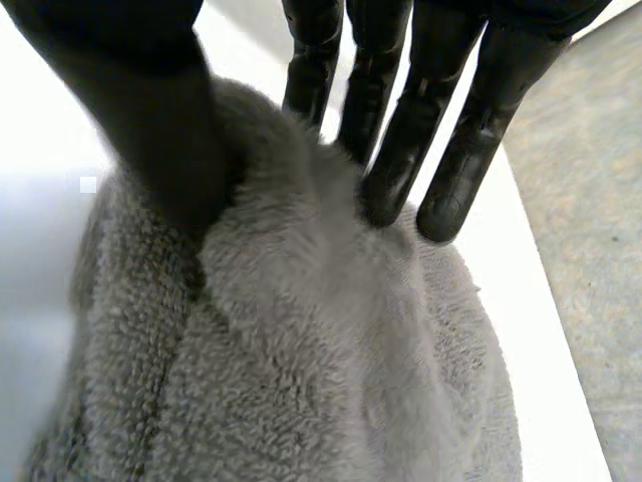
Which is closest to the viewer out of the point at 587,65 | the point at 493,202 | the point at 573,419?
the point at 573,419

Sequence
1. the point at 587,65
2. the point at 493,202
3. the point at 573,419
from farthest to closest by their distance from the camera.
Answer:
1. the point at 587,65
2. the point at 493,202
3. the point at 573,419

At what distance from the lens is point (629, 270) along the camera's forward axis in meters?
0.526

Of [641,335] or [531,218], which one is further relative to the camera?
[531,218]

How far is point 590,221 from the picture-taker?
58.0 centimetres

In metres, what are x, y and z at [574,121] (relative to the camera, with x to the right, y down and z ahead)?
(0.424, -0.192, 0.646)

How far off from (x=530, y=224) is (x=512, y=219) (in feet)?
0.269

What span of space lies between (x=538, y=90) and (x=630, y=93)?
0.474 feet

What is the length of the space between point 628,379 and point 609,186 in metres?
0.270

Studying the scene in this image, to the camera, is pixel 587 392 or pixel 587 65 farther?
pixel 587 65

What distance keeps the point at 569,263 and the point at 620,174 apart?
5.83 inches

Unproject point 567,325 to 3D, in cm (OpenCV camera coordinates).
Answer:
(35.4, 12.5, 55.6)

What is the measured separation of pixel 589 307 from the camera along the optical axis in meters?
0.546

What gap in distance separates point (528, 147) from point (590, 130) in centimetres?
9.4

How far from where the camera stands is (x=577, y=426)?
1.491ft

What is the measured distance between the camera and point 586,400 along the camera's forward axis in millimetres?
511

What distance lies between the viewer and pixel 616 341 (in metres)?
0.511

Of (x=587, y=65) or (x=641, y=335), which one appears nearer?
(x=641, y=335)

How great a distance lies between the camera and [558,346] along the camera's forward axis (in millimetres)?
511

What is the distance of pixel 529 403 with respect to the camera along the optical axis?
0.388 metres

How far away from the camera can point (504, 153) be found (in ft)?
2.327

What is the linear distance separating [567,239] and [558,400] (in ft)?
0.853

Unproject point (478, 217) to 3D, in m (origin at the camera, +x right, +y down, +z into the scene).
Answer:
(0.197, -0.025, 0.481)
